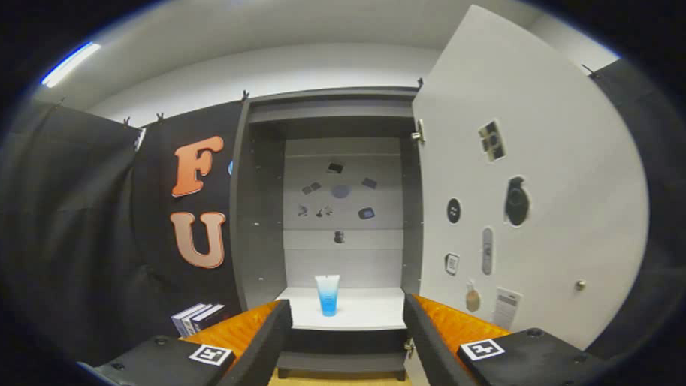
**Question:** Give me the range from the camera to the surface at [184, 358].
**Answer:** approx. 5.5 cm

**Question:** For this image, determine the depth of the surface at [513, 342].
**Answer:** approx. 6.1 cm

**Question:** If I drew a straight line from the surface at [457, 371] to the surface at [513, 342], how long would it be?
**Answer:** approx. 2.9 cm

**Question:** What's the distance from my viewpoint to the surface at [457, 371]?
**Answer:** approx. 5.7 cm

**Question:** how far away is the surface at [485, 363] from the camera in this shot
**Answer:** approx. 5.4 cm

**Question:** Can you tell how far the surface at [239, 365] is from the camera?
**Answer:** approx. 6.3 cm

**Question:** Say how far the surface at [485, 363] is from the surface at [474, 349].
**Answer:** approx. 1.1 cm

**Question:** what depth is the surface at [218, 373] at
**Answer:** approx. 5.2 cm

